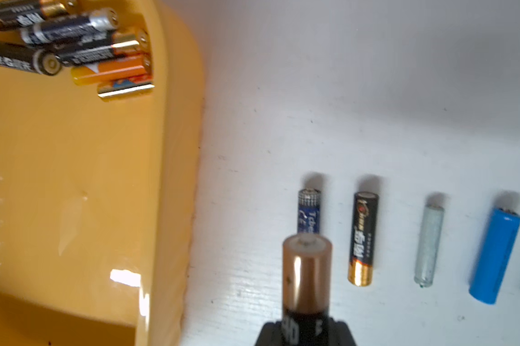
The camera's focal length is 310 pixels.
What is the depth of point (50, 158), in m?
0.188
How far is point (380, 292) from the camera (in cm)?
18.5
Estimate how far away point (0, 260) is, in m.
0.202
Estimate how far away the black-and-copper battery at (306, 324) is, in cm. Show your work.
Actual size ≈ 1.2 cm
Endpoints: (281, 323), (327, 325)
Apparent size = √((327 - 281)² + (325 - 323)²) = 46 px
Distance = focal length × actual size / apparent size = 310 × 1.2 / 46 = 8.1 cm
